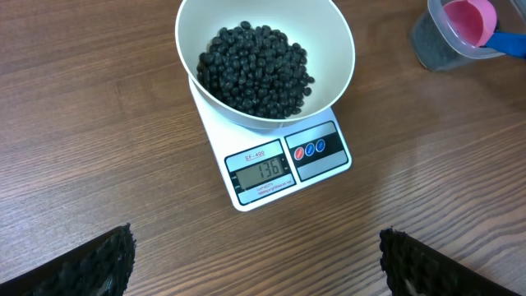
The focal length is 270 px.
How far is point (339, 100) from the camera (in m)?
0.361
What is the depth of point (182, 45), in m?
0.232
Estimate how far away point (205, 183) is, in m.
0.297
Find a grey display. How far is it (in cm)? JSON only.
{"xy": [267, 169], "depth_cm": 29.5}
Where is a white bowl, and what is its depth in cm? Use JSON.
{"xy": [309, 20], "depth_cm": 29.6}
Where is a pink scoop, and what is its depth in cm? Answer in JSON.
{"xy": [472, 13], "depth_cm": 34.5}
